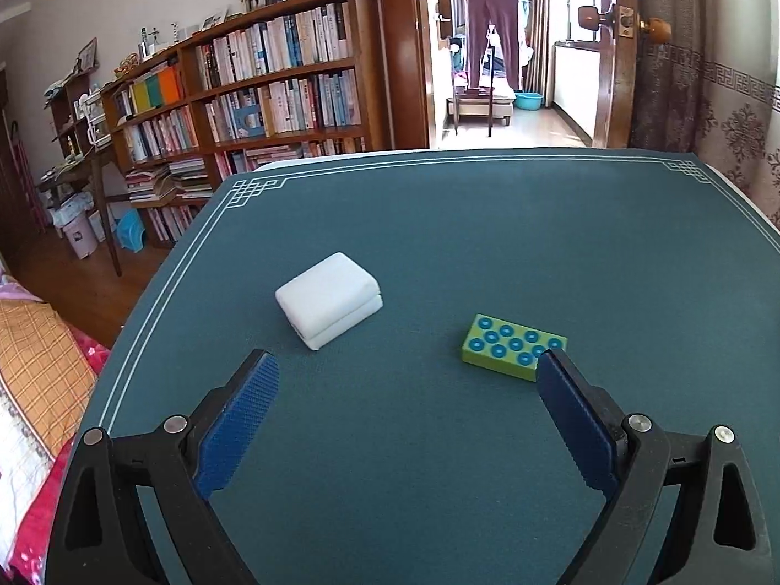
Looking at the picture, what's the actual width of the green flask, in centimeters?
Not in the image.

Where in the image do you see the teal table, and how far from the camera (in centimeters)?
(462, 227), 31.2cm

